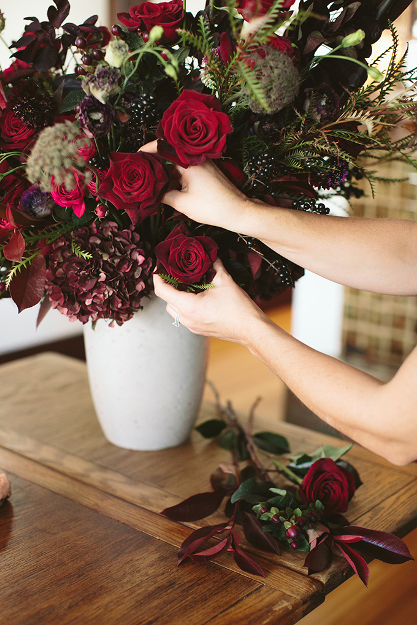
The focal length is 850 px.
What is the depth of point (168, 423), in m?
1.398
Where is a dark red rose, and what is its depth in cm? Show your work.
Location: (193, 129)
Opposite edges: (168, 159), (218, 100)
Size in pixels = sqrt((218 - 168)**2 + (159 - 100)**2) = 77 px
True size ~ 9.6 cm
Depth = focal length * true size / size in pixels = 850 * 9.6 / 77 = 106.0 cm
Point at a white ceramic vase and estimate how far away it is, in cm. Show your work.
Location: (146, 378)
Opposite edges: (142, 299), (153, 448)
Size in pixels = sqrt((153 - 142)**2 + (448 - 299)**2) = 149 px
True size ~ 23.8 cm
Depth = focal length * true size / size in pixels = 850 * 23.8 / 149 = 135.8 cm
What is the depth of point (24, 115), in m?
1.147
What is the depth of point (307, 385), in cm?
107.1
